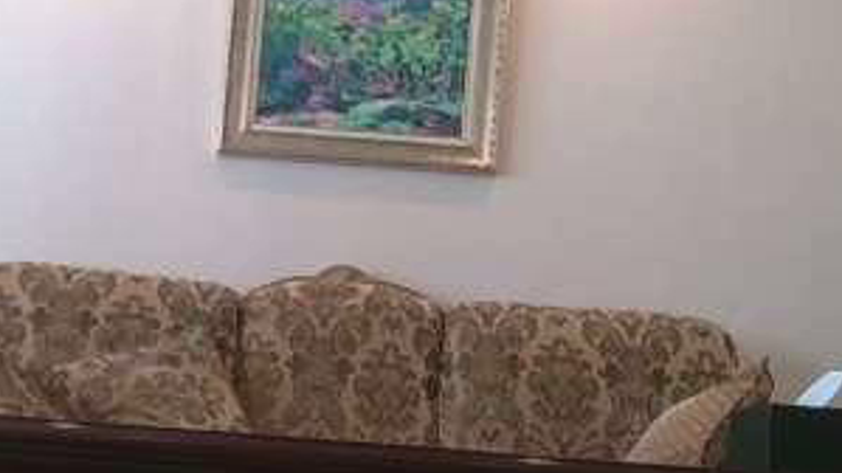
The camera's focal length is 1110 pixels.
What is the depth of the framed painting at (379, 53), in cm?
323.6
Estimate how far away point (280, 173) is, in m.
3.218
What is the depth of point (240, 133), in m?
3.218
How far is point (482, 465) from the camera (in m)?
1.027
